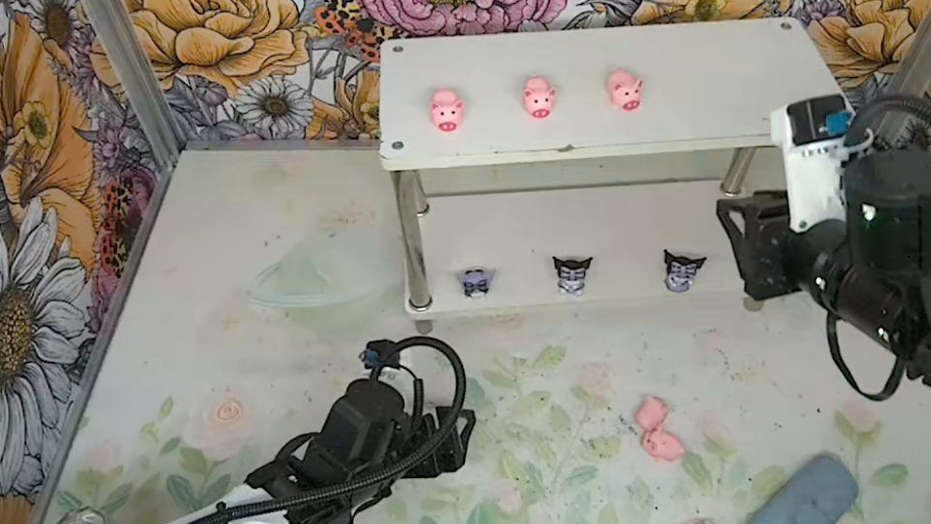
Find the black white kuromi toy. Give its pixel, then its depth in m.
(571, 273), 0.939 m
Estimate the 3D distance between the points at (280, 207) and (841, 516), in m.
0.863
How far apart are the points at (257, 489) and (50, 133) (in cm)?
58.4
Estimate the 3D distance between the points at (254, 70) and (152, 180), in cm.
26.3
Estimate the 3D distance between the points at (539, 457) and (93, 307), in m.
0.650
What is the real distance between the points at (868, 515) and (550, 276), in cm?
46.4
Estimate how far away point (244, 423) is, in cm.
92.0
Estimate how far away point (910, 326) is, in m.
0.452
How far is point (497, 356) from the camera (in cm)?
99.2
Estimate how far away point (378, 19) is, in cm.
108.0
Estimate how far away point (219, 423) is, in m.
0.920
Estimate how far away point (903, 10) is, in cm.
108.7
